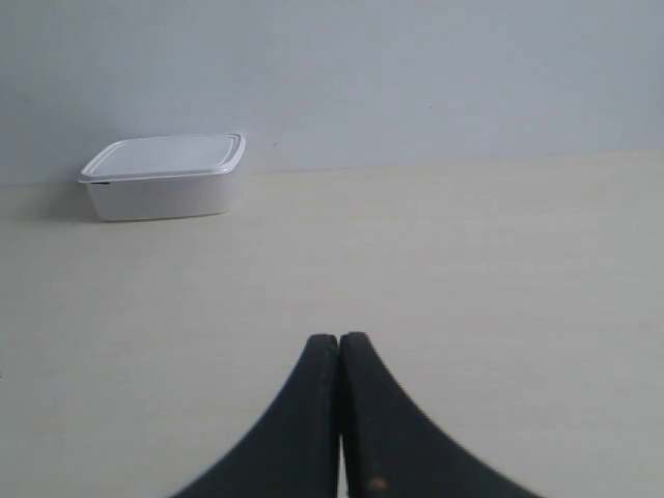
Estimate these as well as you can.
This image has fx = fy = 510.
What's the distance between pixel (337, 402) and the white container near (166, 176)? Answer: 21.2 in.
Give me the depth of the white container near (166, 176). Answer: 23.4 in.
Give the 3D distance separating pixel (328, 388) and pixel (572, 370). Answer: 13.1 in.
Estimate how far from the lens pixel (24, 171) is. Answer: 29.4 in.
